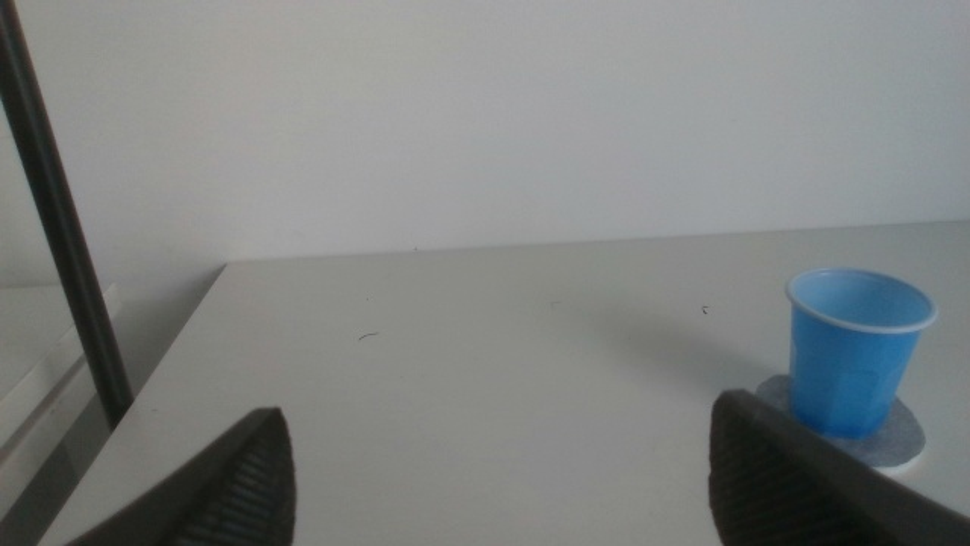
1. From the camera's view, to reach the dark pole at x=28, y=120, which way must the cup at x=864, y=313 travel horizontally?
left
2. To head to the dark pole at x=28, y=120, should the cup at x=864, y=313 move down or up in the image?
up
